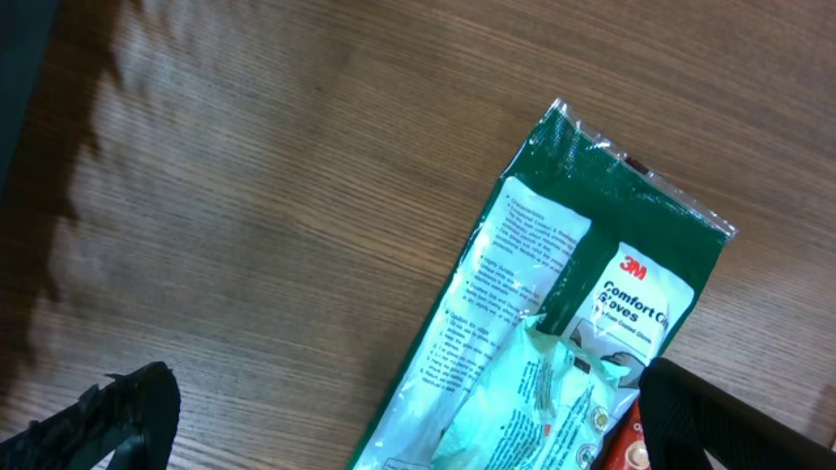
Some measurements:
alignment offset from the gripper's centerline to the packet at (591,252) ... 9.3 centimetres right, 3.6 centimetres down
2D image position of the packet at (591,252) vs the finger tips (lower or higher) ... higher
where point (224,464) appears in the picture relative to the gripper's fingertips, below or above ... below
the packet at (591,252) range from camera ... 22.8 centimetres
